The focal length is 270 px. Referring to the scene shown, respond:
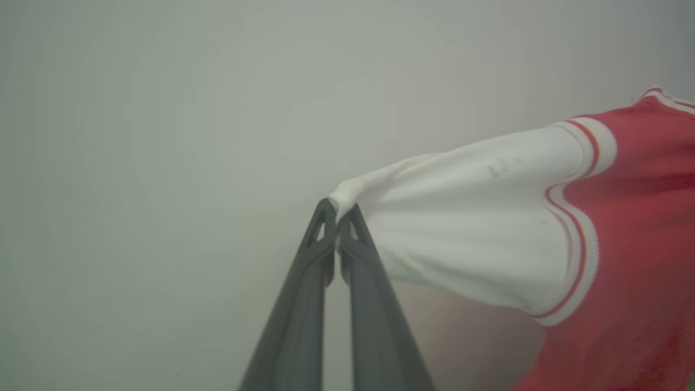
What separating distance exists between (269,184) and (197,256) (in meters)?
0.129

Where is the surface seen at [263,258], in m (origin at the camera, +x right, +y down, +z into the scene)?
(-0.099, 0.085, 0.315)

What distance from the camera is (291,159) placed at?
28.5 cm

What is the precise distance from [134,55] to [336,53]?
0.220 meters

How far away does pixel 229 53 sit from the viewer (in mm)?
271

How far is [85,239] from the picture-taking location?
0.309 m

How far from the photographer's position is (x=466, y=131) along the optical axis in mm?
279

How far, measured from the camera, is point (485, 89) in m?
0.268

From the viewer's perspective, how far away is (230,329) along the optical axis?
343 mm

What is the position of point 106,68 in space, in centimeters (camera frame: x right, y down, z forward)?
(-25.8, -12.8, 27.2)

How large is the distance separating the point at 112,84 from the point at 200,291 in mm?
256

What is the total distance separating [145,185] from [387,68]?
29.2 cm

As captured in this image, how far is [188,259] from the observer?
315 mm

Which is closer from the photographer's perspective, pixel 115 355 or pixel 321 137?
pixel 321 137

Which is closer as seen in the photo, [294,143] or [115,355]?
[294,143]

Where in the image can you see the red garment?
(640, 228)

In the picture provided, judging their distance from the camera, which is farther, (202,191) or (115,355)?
(115,355)

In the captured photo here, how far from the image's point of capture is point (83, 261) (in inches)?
12.47
